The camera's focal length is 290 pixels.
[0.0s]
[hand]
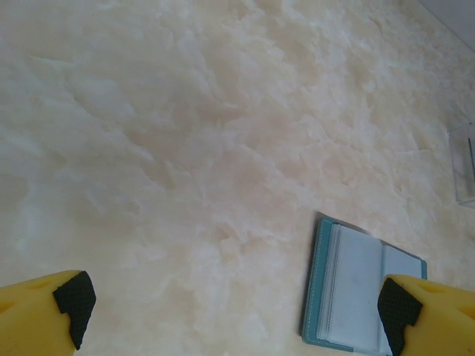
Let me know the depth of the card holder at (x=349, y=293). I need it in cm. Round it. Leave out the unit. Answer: 25
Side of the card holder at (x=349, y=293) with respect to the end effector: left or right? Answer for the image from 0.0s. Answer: right
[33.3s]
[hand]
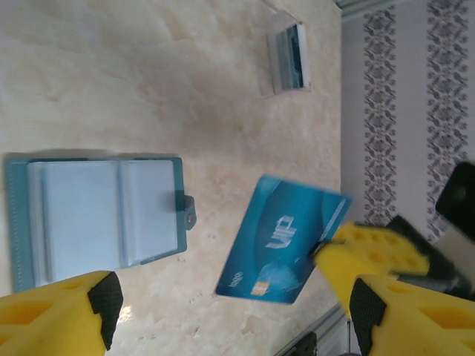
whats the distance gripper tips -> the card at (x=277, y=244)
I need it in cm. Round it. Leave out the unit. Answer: 7
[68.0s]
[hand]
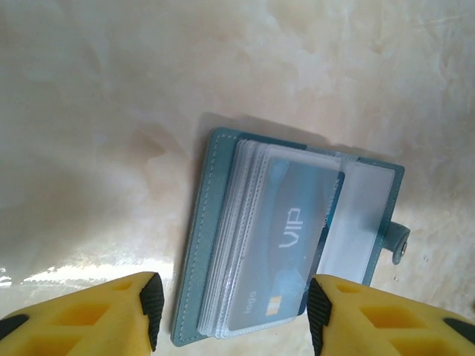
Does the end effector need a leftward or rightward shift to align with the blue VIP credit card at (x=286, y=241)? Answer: right
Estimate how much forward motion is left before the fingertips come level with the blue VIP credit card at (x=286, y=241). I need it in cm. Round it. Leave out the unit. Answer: 5
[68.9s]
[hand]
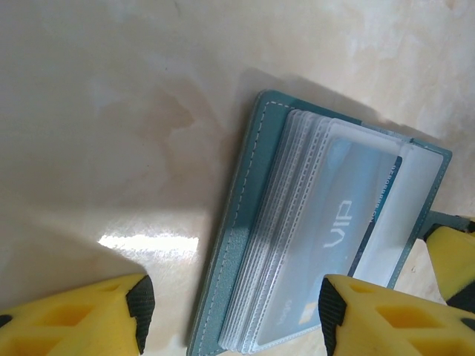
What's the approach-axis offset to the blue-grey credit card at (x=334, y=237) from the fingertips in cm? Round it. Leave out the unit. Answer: 3
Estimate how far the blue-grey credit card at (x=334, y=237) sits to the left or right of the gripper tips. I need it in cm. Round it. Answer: right by 4
